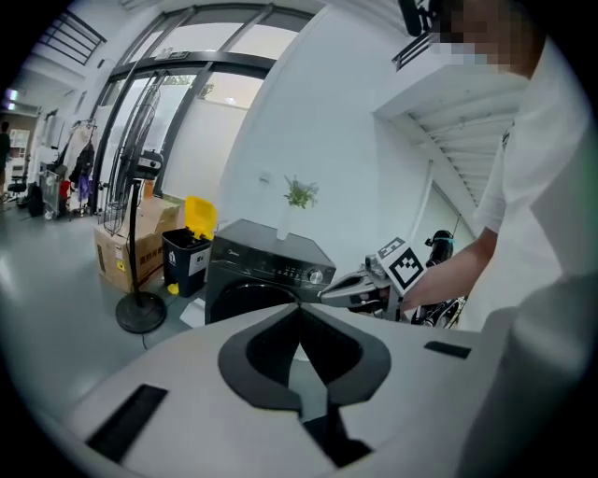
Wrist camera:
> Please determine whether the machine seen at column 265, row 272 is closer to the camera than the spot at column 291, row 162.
Yes
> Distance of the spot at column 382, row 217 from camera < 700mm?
No
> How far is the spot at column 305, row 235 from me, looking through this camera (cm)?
About 138.5cm
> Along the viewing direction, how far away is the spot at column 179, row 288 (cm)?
About 99.4cm
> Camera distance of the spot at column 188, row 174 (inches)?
About 50.4in
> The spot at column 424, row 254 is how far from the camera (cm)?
About 183.2cm
